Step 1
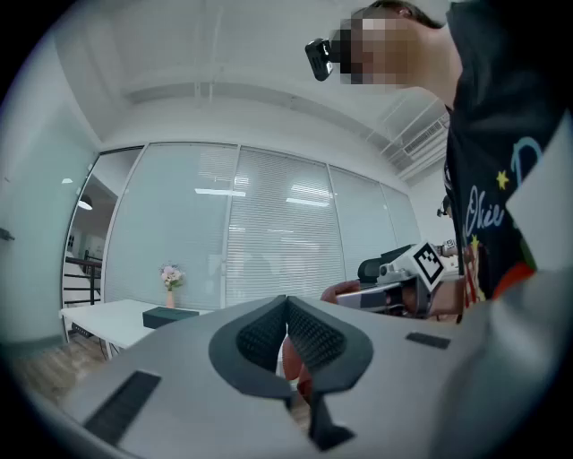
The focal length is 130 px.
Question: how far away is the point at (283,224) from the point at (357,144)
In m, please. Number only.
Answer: 2.25

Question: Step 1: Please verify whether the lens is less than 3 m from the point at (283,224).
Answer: yes

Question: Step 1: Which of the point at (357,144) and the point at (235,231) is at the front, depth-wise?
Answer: point at (235,231)

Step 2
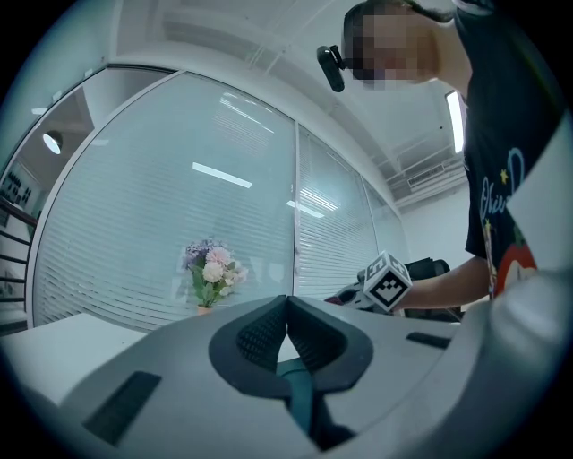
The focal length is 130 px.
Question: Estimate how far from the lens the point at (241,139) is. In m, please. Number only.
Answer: 0.65

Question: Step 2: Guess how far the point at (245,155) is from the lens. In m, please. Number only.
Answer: 0.64

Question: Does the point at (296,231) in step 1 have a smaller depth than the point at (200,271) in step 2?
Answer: no

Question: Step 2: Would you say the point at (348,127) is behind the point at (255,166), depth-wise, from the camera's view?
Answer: yes

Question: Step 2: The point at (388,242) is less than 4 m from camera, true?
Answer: yes

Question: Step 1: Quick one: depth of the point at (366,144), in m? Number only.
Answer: 2.23

